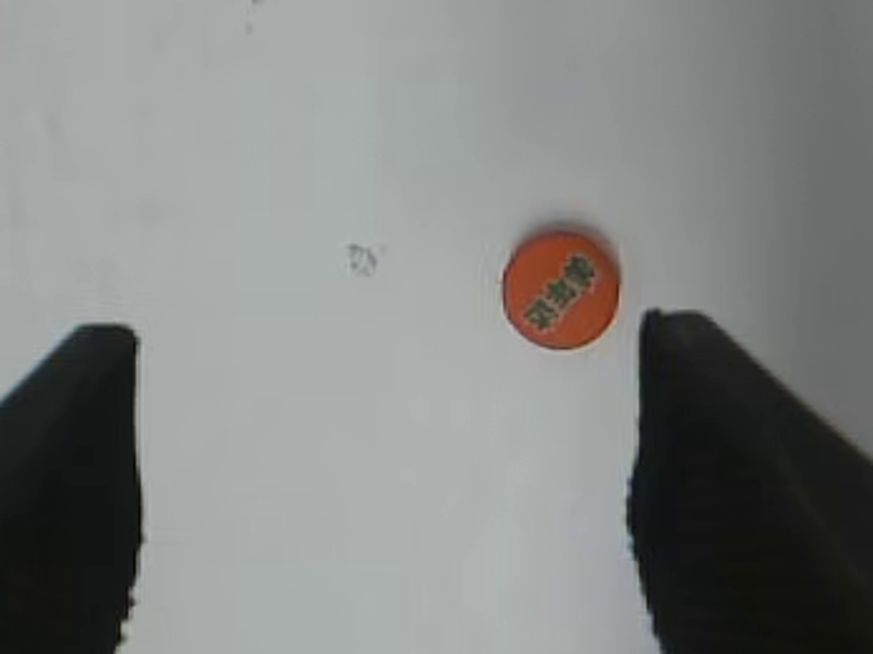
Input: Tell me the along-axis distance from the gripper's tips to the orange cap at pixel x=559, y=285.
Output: About 16.2 centimeters
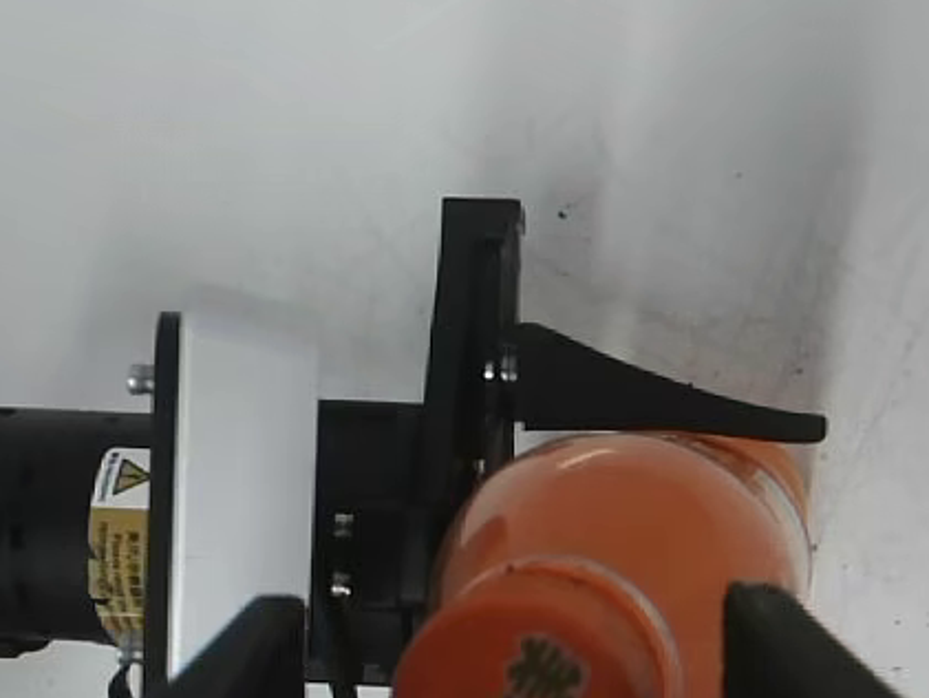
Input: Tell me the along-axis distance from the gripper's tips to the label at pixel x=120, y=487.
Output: About 11.4 centimeters
